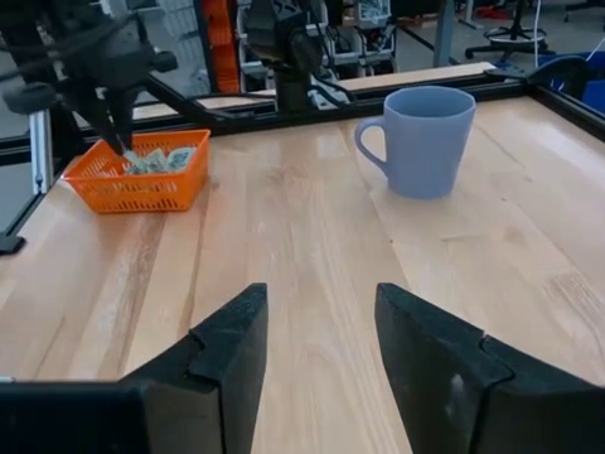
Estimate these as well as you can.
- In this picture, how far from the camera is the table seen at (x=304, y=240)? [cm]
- approximately 41.3 cm
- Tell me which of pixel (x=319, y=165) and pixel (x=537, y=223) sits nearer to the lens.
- pixel (x=537, y=223)
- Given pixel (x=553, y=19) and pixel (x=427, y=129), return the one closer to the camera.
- pixel (x=427, y=129)
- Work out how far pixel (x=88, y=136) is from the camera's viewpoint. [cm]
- approximately 63.9 cm
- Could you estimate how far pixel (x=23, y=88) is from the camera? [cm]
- approximately 37.4 cm
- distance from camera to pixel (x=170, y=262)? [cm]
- approximately 40.2 cm
